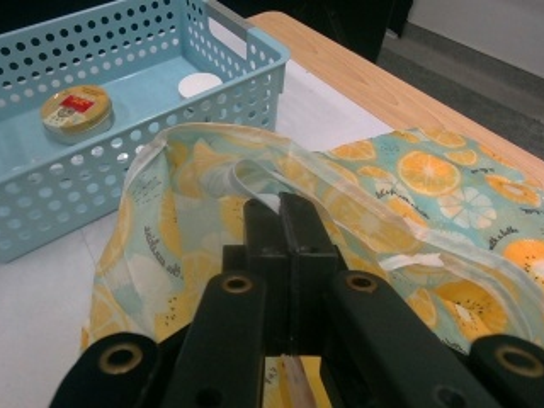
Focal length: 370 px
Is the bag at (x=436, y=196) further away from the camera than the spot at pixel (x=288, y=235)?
yes
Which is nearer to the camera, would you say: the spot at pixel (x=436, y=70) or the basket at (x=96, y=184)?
the basket at (x=96, y=184)
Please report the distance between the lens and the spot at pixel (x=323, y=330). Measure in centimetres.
8.1 centimetres
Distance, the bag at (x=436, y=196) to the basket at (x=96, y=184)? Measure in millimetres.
275 millimetres
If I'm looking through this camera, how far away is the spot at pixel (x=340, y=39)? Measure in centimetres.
141.0 centimetres
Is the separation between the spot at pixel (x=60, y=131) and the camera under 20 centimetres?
no
